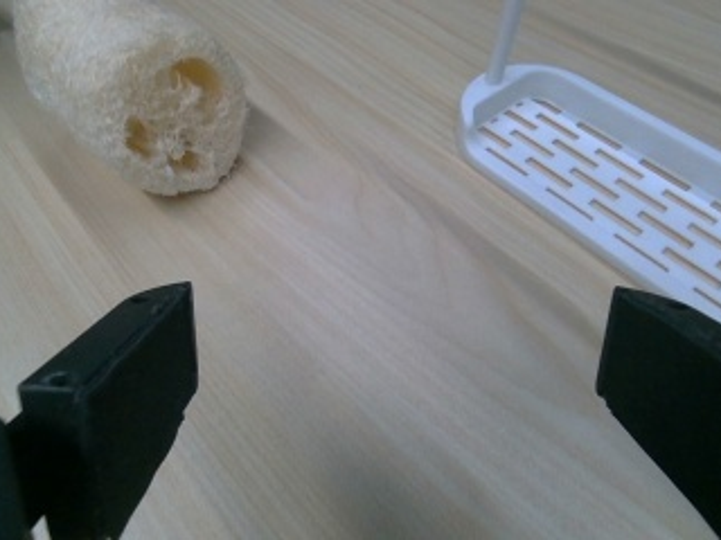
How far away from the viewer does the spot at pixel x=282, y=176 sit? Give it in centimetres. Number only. 20.6
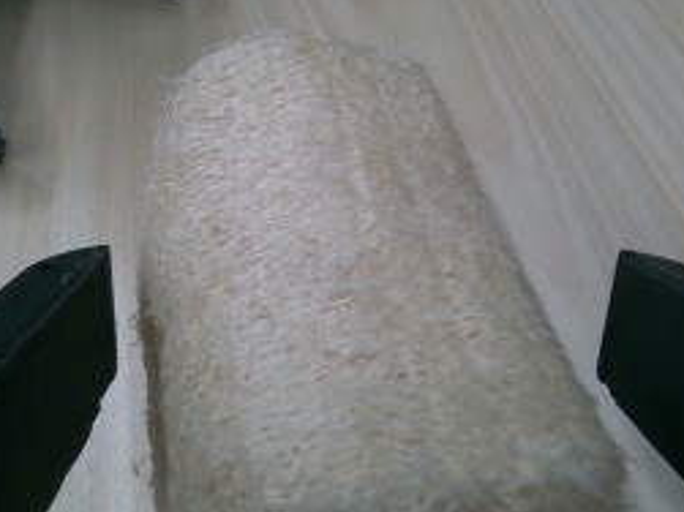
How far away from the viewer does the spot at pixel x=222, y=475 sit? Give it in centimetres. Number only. 6.8
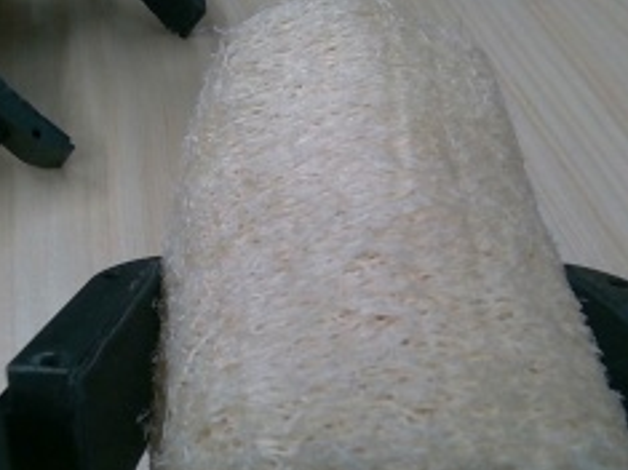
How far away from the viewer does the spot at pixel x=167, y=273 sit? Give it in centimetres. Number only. 8.6
